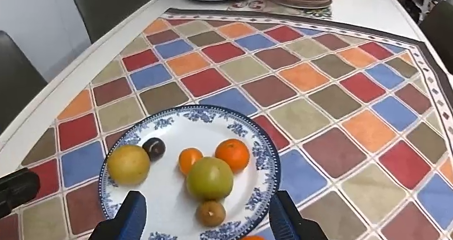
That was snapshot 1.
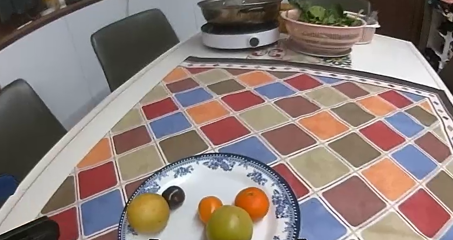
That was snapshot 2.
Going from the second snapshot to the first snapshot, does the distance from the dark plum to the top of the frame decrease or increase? decrease
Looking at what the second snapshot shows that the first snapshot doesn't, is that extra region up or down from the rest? up
